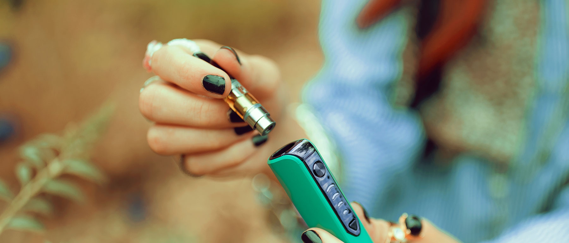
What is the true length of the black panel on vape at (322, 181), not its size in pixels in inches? 2.4
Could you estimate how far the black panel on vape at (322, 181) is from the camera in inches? 7.8
